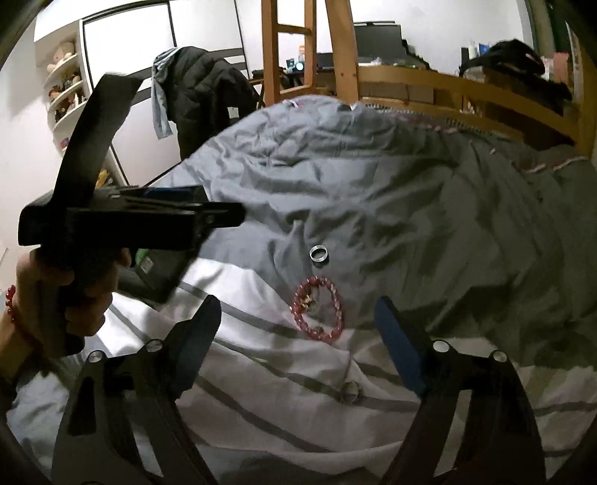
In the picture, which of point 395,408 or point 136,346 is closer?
point 395,408

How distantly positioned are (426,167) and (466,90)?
607 millimetres

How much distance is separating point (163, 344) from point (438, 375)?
0.101m

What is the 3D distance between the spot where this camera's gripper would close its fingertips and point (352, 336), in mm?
92

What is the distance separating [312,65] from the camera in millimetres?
760

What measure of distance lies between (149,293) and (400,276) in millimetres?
295

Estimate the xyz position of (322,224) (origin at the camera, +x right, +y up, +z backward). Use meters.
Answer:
(0.029, 0.020, -0.278)

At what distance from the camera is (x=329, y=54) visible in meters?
1.539

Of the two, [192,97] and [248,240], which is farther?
[192,97]

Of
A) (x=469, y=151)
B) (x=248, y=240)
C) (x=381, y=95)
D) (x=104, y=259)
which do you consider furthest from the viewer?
(x=381, y=95)

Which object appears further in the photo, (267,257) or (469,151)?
(469,151)

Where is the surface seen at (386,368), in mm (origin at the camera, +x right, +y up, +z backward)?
(74, -108, -163)

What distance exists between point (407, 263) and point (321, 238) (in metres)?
0.105

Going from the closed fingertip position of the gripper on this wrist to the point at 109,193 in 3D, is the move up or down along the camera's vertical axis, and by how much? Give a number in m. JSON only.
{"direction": "up", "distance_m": 0.076}

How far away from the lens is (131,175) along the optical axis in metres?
1.587

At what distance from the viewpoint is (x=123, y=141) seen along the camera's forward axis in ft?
4.615

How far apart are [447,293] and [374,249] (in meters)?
0.099

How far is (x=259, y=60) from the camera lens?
6.705ft

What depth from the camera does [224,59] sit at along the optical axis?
3.231 ft

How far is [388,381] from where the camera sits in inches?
6.05

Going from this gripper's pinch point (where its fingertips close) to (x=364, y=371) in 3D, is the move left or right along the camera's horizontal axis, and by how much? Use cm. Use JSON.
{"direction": "right", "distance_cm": 5.4}

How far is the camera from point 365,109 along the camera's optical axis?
398mm

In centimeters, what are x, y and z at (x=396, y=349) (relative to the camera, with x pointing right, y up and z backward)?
(4.2, -4.7, -8.5)

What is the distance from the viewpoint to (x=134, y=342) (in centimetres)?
19.0

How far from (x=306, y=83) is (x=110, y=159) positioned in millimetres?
1736

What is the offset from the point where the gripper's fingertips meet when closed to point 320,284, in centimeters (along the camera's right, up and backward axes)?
(2.2, -1.1, -11.6)

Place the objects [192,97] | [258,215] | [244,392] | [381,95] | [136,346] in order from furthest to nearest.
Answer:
1. [381,95]
2. [192,97]
3. [258,215]
4. [136,346]
5. [244,392]
